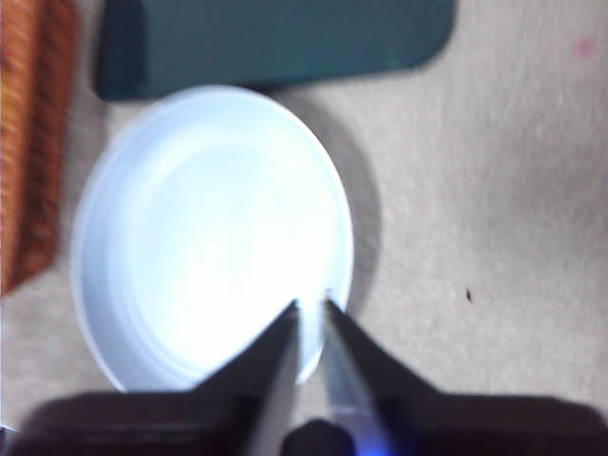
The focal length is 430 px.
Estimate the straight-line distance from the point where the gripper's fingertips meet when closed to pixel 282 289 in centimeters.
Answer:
13.2

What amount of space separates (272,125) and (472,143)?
0.11 m

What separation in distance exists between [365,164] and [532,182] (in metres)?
0.09

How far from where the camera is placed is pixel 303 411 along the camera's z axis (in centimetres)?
24.5

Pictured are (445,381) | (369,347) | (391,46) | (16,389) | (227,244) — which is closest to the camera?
(369,347)

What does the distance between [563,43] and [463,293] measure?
0.436 ft

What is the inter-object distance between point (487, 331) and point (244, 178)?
0.535 feet

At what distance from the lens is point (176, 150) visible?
28.0 cm

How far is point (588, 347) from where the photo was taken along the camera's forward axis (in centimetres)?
19.5

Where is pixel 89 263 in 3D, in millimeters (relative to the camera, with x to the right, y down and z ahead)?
(-141, 24, 275)

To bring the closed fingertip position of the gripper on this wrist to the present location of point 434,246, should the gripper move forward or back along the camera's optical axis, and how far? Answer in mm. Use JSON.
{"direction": "forward", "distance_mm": 102}

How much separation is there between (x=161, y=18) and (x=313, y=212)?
0.19m

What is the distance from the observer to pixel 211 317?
10.54 inches

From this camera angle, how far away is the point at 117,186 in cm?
28.2

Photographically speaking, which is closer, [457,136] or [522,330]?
[522,330]

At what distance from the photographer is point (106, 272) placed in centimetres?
28.3

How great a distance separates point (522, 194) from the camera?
0.21 m

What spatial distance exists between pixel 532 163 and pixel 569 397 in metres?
0.11

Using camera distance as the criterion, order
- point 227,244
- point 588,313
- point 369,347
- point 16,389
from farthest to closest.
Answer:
point 16,389 > point 227,244 > point 588,313 > point 369,347

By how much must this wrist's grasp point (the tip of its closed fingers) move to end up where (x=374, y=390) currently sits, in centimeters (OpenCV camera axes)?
(1.1, 0.1, -4.4)

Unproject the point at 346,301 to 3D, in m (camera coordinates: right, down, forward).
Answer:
(0.019, 0.042, 0.239)

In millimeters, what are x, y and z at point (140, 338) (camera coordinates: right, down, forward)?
(-111, 73, 279)

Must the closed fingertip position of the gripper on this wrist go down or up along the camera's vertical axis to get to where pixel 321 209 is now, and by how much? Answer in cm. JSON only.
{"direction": "up", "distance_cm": 4.0}

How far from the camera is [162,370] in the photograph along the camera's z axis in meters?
0.27

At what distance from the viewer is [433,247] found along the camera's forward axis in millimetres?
225

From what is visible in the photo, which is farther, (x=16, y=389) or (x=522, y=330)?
(x=16, y=389)

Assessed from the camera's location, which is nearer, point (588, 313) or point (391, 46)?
point (588, 313)
